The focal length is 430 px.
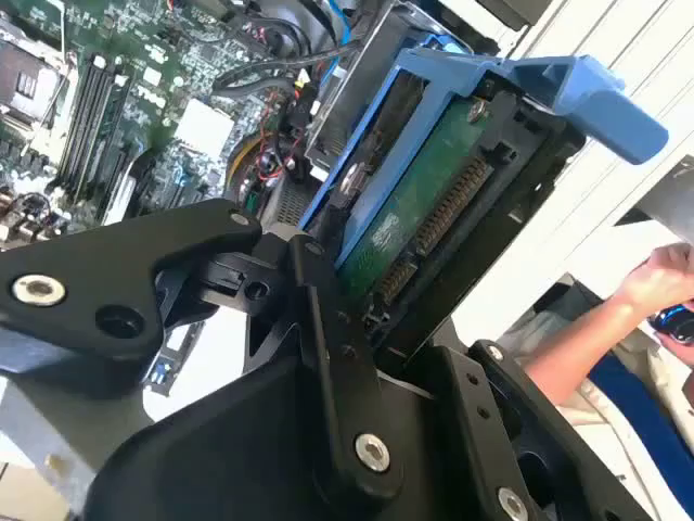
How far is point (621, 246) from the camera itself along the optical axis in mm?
583

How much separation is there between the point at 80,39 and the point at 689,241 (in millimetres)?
657

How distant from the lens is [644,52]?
1.290ft

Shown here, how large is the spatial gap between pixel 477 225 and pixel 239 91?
18.5cm

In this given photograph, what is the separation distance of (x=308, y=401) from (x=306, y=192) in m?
0.340

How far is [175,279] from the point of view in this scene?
9.7cm

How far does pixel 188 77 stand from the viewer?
1.291 ft

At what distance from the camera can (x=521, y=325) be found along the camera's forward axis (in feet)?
2.586

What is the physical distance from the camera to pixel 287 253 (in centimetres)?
11.3

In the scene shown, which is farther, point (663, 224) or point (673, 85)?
point (663, 224)

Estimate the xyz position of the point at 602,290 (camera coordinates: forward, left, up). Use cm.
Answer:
(65.5, -39.5, -4.9)

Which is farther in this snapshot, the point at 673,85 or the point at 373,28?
the point at 673,85

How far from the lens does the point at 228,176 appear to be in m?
0.376

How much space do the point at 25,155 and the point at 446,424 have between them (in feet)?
1.637

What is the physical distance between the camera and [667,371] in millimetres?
756

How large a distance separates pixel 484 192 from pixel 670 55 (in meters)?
0.438

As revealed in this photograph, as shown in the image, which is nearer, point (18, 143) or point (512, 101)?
point (512, 101)

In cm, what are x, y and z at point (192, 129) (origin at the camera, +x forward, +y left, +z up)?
(41.2, 14.7, 12.4)

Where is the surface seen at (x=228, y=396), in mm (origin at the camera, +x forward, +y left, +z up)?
(69, 19, -22)

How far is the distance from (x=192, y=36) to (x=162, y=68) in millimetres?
42

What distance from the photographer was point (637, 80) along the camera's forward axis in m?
0.406

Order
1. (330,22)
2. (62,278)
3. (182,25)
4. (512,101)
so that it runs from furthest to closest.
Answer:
1. (182,25)
2. (330,22)
3. (512,101)
4. (62,278)

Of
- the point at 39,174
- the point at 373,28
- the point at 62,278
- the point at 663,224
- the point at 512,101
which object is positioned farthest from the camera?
the point at 663,224
